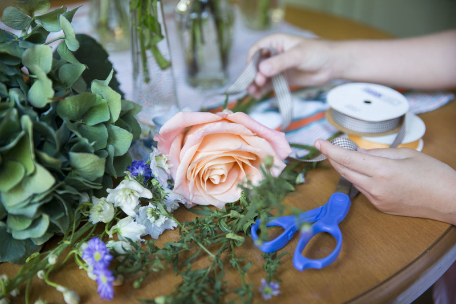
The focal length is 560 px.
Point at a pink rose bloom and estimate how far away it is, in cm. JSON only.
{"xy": [219, 153], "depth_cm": 43.0}
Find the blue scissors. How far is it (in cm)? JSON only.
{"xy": [319, 225], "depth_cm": 42.4}
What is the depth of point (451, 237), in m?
0.440
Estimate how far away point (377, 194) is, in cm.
44.6
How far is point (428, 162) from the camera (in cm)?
45.8
